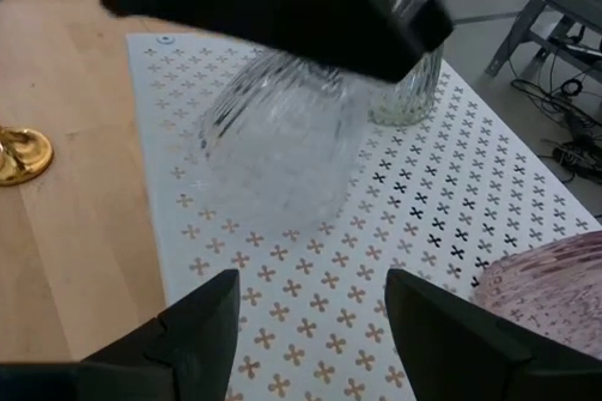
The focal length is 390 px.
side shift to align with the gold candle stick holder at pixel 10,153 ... 9.3 inches left
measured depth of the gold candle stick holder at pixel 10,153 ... 12.9 inches
